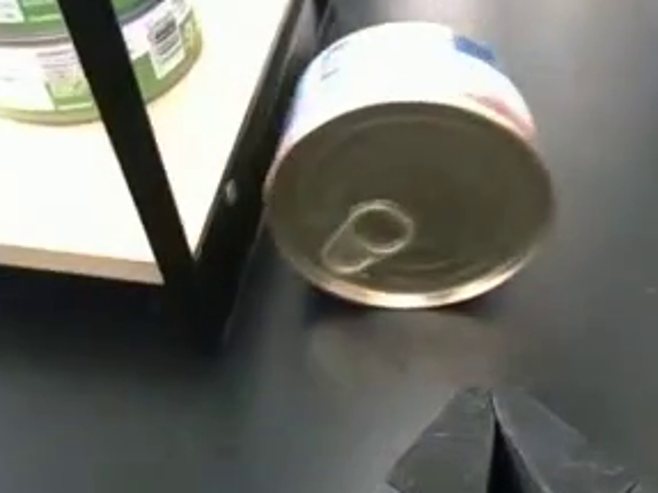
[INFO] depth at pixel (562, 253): 271 mm
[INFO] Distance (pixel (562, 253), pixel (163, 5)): 161 mm
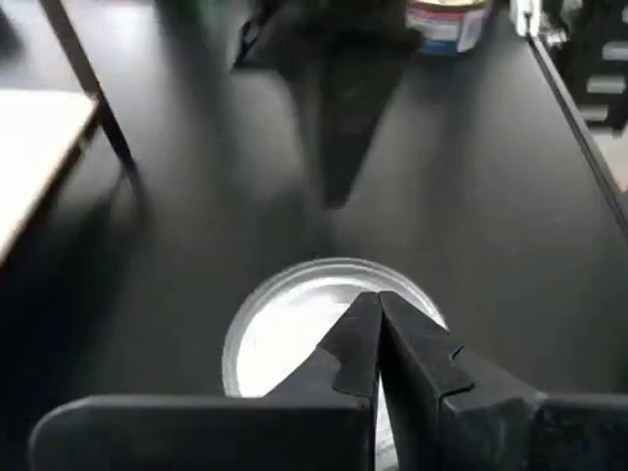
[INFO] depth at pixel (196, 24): 393 mm
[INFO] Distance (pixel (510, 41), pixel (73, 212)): 367 mm
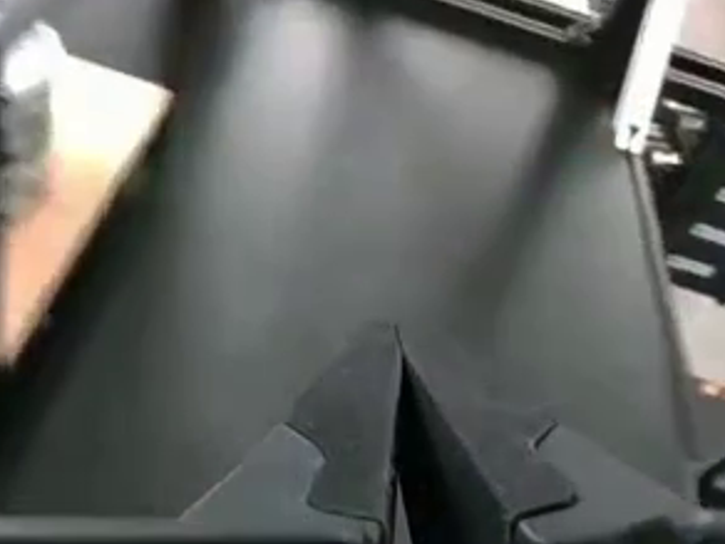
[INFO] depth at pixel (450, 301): 444 mm
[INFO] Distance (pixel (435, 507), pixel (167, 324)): 309 mm
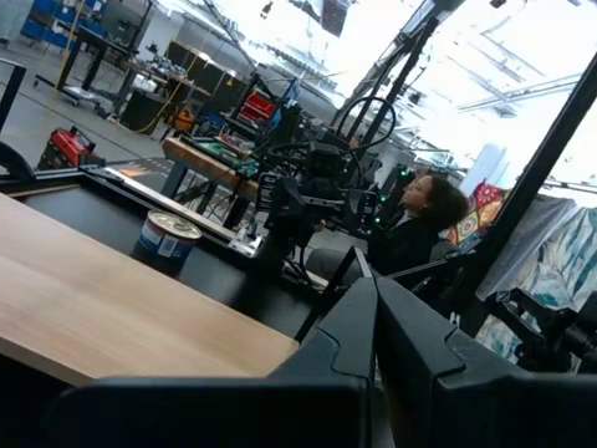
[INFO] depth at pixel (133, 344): 348 mm
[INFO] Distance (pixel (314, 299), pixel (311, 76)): 3453 mm
